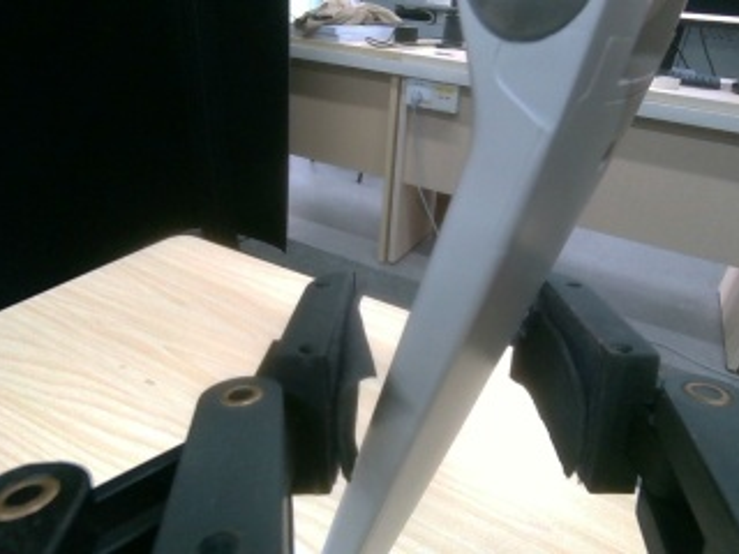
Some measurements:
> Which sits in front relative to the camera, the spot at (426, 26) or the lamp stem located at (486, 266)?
the lamp stem located at (486, 266)
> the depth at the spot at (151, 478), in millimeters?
65 millimeters
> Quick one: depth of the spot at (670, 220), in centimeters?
136.5 centimeters
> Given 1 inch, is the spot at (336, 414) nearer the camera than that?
no
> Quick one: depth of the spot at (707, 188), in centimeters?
127.7 centimeters
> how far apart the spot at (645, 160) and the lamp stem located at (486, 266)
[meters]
1.489 meters
